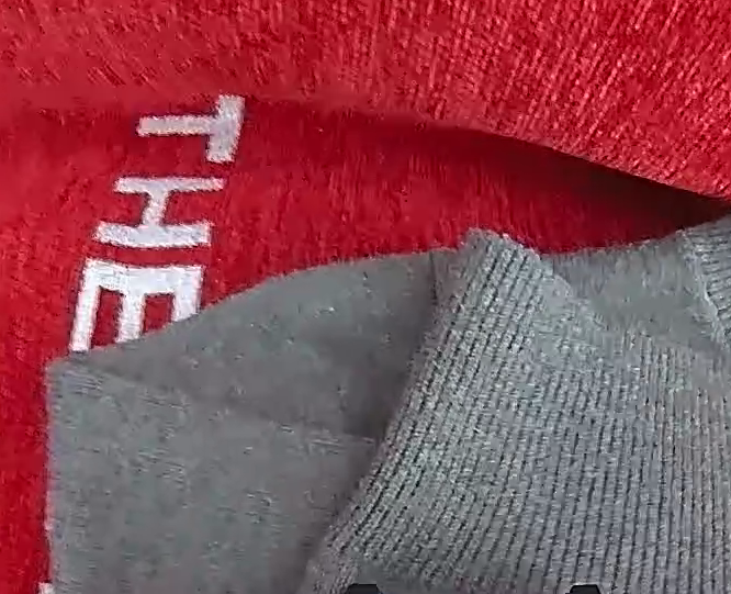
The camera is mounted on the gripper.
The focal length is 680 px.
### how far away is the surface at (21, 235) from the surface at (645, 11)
7.5 inches

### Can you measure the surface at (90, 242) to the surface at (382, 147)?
3.9 inches

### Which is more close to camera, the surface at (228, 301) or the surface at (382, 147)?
the surface at (228, 301)

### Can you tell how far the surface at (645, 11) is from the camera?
5.3 inches

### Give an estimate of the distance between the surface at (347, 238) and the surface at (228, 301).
1.7 inches

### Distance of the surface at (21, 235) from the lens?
8.0 inches

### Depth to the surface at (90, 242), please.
8.0 inches

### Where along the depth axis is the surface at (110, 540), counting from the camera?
6.1 inches

